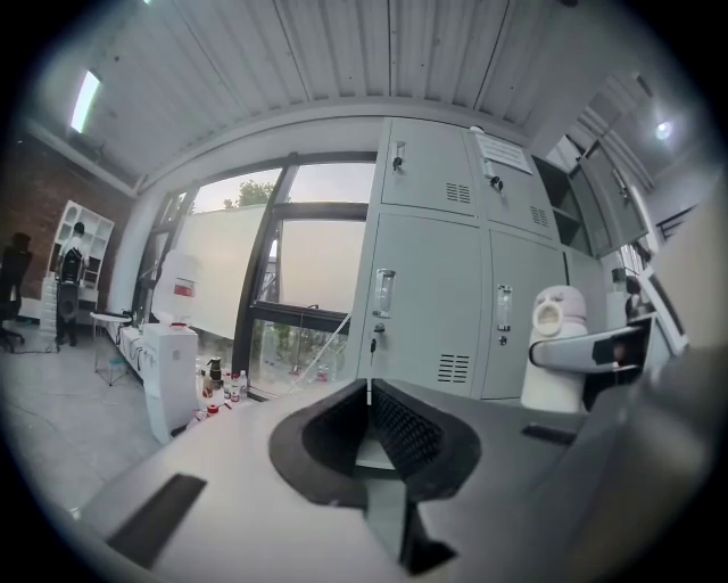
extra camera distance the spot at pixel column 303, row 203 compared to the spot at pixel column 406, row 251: 86.0 centimeters.
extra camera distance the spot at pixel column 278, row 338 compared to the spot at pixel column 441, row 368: 81.3 centimeters.
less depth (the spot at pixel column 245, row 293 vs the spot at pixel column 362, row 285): The spot at pixel column 362, row 285.
